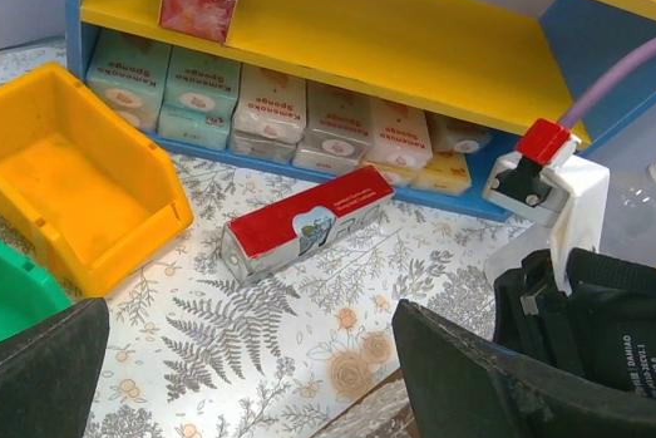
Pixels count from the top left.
- width of the red carton at 281,232: 0.055 m.
- distance from camera to the red carton at 281,232: 0.443 m.
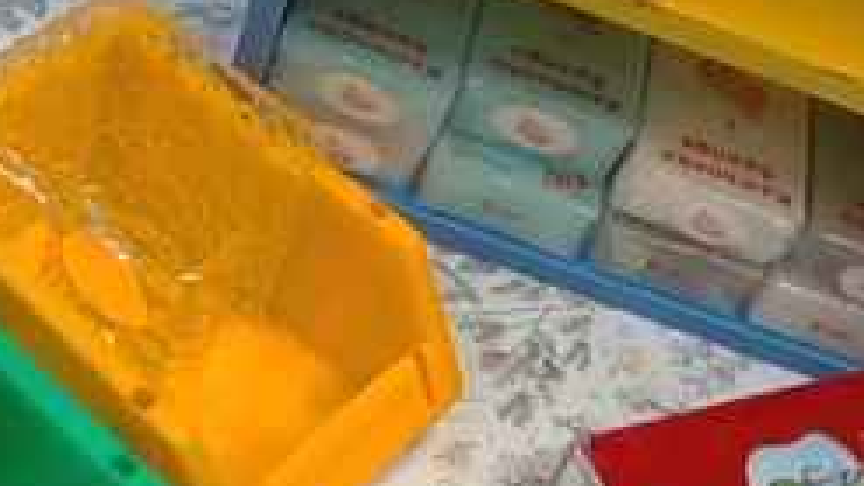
- distance from camera to the yellow bin at 288,389: 0.503 m.
